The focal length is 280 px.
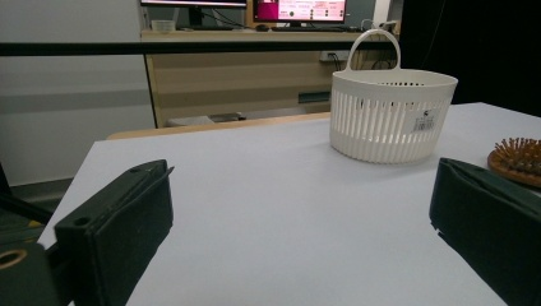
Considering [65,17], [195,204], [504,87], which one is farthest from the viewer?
[504,87]

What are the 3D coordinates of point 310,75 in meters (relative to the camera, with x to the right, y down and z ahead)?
(0.235, -0.443, 1.592)

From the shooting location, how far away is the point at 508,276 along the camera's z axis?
6.5 centimetres

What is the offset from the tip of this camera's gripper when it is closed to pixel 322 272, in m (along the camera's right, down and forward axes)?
(0.026, 0.078, 0.082)

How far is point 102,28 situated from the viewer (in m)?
1.155

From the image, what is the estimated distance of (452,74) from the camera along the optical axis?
143.8 centimetres

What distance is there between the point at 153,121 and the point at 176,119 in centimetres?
11.8

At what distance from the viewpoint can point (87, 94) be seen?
1.234m

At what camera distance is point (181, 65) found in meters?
1.339

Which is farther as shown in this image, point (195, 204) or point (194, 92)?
point (194, 92)

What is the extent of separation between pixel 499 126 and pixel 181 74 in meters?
1.256

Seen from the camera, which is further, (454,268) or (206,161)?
(206,161)

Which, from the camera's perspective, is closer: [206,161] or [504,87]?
[206,161]

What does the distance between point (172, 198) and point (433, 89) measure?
0.304 meters

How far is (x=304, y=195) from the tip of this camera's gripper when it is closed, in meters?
0.177

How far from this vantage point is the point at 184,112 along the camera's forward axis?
1.452 meters

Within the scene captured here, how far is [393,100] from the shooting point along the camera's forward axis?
0.307 meters

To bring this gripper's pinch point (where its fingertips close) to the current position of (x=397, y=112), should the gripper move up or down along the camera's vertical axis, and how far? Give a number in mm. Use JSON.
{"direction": "up", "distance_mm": 52}

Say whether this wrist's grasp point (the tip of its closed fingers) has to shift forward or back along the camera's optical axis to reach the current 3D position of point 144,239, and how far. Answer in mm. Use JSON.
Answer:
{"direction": "back", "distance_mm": 40}

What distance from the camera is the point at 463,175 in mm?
78

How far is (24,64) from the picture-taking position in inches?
43.95

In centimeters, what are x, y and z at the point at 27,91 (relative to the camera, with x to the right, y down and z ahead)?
(-102.3, -25.9, 115.6)

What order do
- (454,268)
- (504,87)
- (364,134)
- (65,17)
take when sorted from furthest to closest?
(504,87) → (65,17) → (364,134) → (454,268)

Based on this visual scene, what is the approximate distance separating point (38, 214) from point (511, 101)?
2.071 metres

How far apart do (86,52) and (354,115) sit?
0.989 metres

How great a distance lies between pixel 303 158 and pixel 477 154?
9.87 inches

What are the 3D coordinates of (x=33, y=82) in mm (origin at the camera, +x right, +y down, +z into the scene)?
(-992, -296, 1150)
